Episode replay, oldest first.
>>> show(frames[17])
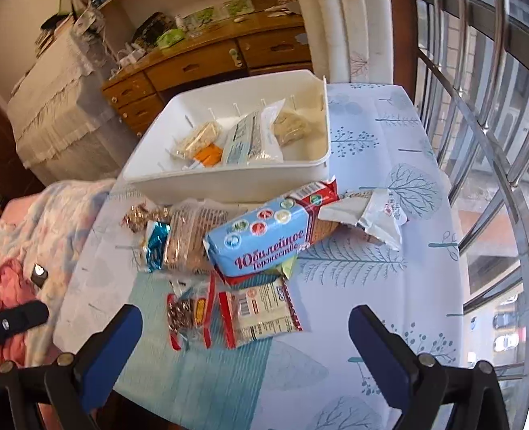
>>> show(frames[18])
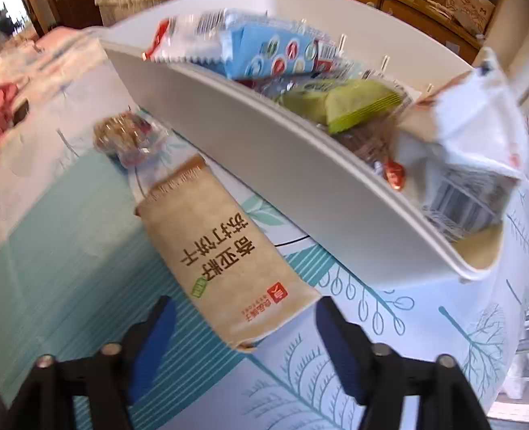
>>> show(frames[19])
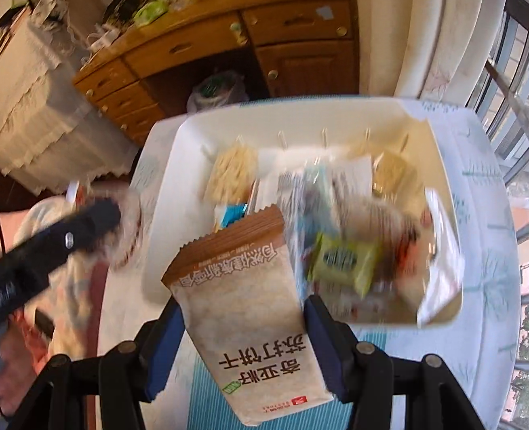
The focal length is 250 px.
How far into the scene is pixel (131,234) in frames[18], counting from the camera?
0.161 metres

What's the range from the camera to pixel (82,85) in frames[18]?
0.255 metres

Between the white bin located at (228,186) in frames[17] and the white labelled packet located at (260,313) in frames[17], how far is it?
0.169 metres

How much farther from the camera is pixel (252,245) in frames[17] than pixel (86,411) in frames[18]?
0.153 metres

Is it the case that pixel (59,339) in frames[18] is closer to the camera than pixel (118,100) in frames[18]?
yes

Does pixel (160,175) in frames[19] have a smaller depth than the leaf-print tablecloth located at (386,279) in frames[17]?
no

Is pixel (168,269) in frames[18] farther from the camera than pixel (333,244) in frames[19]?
no

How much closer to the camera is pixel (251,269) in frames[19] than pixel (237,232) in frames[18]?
0.046 metres

